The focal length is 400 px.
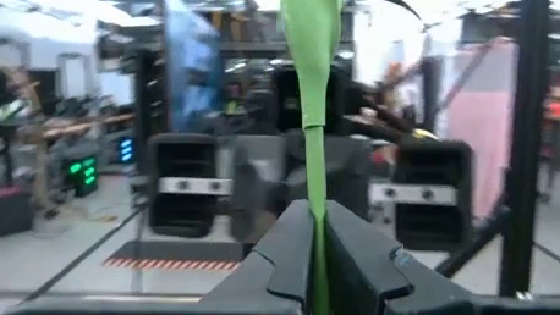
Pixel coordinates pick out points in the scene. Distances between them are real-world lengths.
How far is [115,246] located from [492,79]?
3733 millimetres

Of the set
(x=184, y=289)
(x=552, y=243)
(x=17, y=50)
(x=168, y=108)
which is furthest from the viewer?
(x=17, y=50)

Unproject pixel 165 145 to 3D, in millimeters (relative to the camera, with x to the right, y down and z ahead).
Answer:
(-68, -7, 236)

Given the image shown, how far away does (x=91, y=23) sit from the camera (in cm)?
512.7

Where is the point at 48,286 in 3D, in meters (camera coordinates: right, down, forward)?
(-1.534, 0.854, 2.600)

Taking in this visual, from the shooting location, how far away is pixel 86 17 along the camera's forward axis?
5.100m

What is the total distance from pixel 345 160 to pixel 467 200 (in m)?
0.073

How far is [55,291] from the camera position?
254.2 cm

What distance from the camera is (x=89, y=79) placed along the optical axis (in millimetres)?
5167

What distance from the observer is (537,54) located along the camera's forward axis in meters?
0.536

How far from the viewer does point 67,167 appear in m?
4.579

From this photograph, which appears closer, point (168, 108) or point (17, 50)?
point (168, 108)

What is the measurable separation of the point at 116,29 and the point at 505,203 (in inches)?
220.03

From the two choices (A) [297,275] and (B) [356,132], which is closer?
(A) [297,275]

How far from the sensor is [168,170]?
240 mm

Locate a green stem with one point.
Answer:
[316, 237]

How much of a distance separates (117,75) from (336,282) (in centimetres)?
579.8

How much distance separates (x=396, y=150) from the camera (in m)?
0.228
